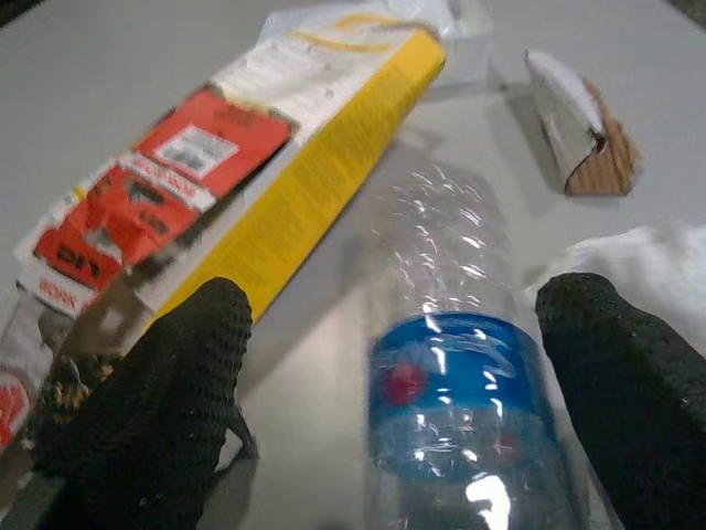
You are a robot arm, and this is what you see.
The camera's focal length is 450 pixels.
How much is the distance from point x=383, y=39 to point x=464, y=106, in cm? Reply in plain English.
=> The estimated distance from point x=464, y=106 to point x=383, y=39 is 7.6 cm.
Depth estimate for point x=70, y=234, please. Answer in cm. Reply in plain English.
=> Point x=70, y=234 is at a depth of 15.2 cm.
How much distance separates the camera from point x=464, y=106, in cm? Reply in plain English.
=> The camera is separated from point x=464, y=106 by 24.5 cm.
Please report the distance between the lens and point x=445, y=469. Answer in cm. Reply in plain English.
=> Along the camera's viewing axis, point x=445, y=469 is 9.2 cm out.
